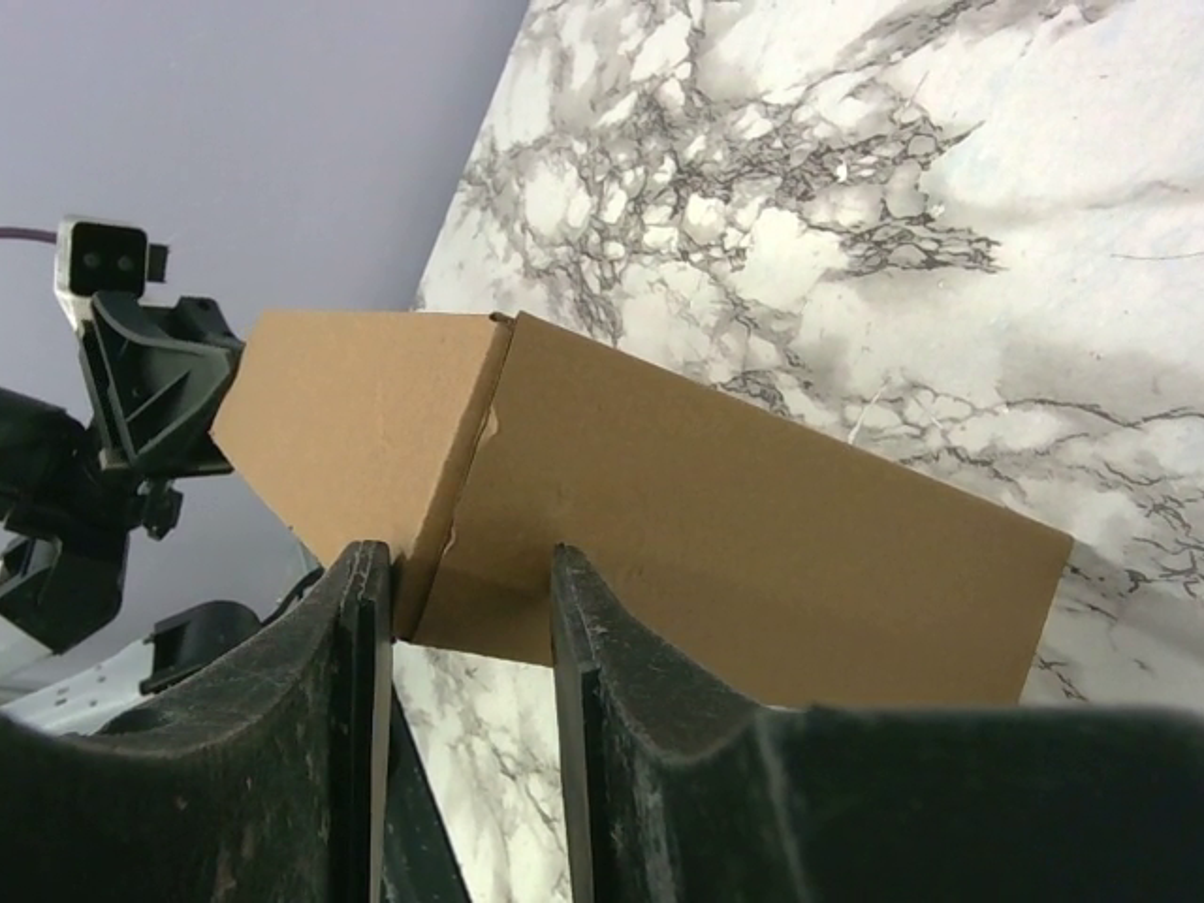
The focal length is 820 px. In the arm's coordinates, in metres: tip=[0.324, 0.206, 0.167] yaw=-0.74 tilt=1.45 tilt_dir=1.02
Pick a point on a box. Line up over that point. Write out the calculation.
Box: pixel (461, 437)
Where the gripper would land: (480, 560)
Error right in the picture ≈ 0.011 m (as if seen from straight overhead; perspective puts the point's pixel left of the landing spot)
Error up in the picture ≈ 0.017 m
Picture right, in the arm's axes = (cos(yaw), sin(yaw)) = (cos(-0.74), sin(-0.74)) = (0.738, -0.674)
Picture up, in the arm's axes = (-sin(yaw), cos(yaw)) = (0.674, 0.738)
Move = error right × picture right + error up × picture up = 0.011 × (0.738, -0.674) + 0.017 × (0.674, 0.738) = (0.020, 0.005) m
Goal = tip + move = (0.324, 0.206) + (0.020, 0.005) = (0.344, 0.211) m
Distance to move = √(0.020² + 0.005²) = 0.021 m
Lined up already (within 0.02 m)? 0.021 ≥ 0.02, so no
